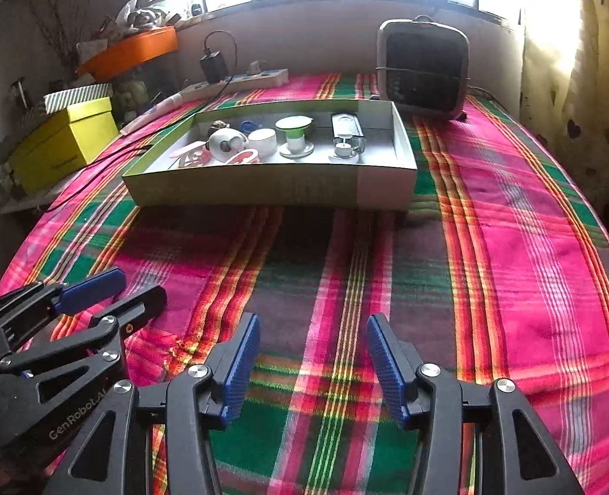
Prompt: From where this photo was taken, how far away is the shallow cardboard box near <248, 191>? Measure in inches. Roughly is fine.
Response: 7 in or so.

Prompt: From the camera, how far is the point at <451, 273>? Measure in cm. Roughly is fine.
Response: Looks like 14 cm.

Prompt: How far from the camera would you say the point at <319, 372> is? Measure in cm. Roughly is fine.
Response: It's about 11 cm away.

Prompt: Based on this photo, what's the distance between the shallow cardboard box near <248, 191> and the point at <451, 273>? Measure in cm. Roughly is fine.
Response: Straight line: 14 cm.

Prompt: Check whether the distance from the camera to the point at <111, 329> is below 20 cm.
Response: Yep.

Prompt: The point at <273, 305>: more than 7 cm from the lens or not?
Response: Yep.

